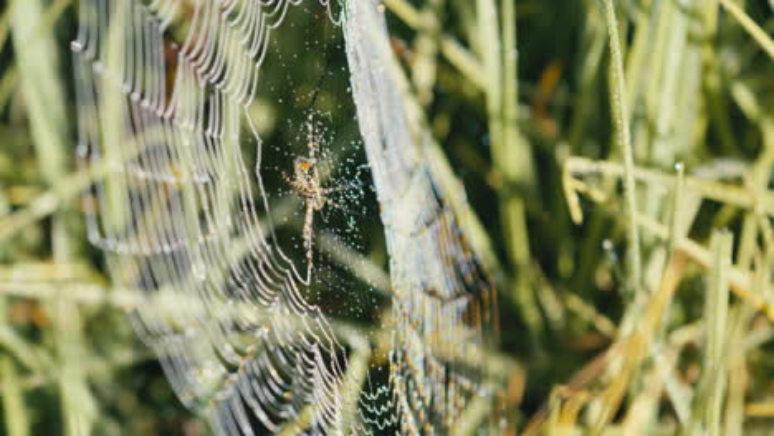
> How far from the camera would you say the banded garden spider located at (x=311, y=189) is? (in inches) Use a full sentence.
The range from the camera to the banded garden spider located at (x=311, y=189) is 12.4 in.
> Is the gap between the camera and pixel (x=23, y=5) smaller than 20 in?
Yes.
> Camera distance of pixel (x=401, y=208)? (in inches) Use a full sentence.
Judging by eye, pixel (x=401, y=208) is 13.0 in from the camera.
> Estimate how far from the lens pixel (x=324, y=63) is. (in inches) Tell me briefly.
Pixel (x=324, y=63) is at a depth of 11.5 in.
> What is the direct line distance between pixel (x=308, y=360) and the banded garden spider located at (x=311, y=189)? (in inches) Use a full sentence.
A string stretched from pixel (x=308, y=360) to the banded garden spider located at (x=311, y=189) would measure 1.7 in.
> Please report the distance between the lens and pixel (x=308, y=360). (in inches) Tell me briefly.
The camera is separated from pixel (x=308, y=360) by 12.9 in.
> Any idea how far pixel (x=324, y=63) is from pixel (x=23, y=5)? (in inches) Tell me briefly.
The estimated distance from pixel (x=23, y=5) to pixel (x=324, y=63) is 3.2 in.
